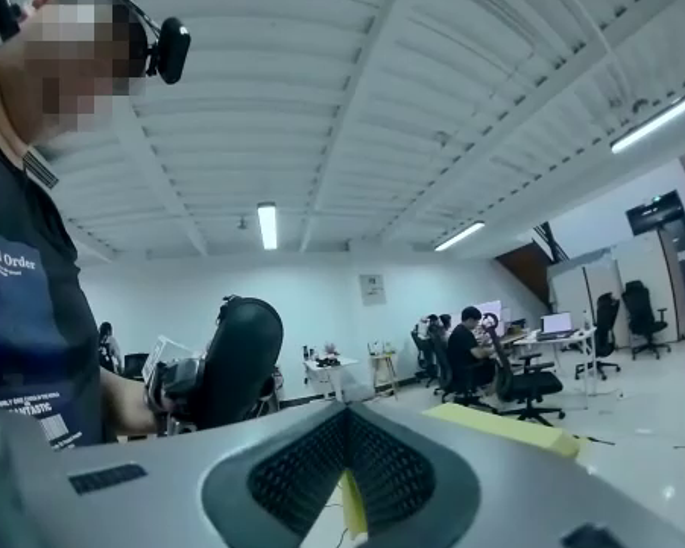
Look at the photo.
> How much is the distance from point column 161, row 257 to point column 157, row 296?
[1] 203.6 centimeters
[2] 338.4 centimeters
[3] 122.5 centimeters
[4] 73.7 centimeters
4
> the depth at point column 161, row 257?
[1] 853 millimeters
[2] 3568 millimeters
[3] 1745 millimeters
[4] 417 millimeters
2
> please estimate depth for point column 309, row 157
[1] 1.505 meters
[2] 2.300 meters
2
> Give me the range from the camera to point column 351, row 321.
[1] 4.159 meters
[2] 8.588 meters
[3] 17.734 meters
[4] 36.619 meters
1
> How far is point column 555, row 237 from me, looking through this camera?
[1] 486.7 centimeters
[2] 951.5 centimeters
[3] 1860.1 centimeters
1
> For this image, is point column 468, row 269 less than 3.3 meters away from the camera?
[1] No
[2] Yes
1
